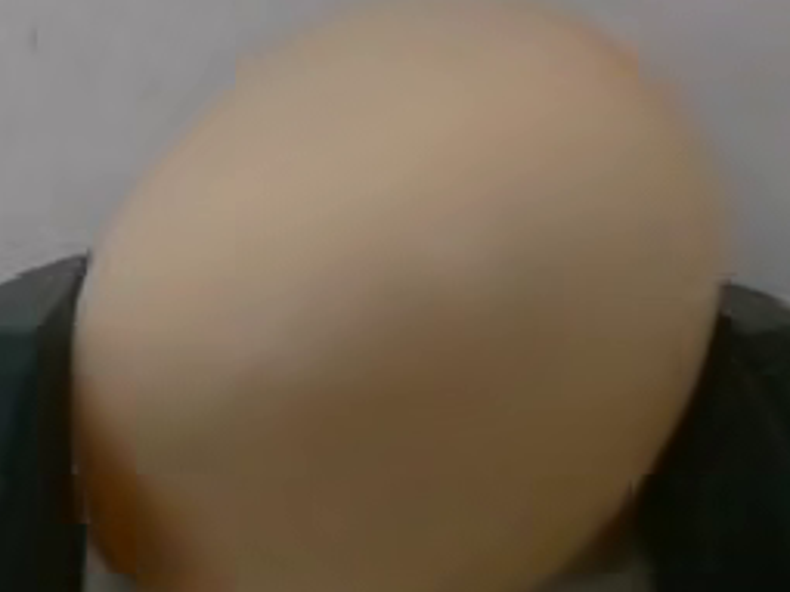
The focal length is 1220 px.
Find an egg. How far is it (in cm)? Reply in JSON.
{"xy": [398, 323], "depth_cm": 7.3}
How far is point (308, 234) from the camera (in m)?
0.08
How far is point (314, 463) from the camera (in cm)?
7.5
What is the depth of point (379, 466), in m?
0.07
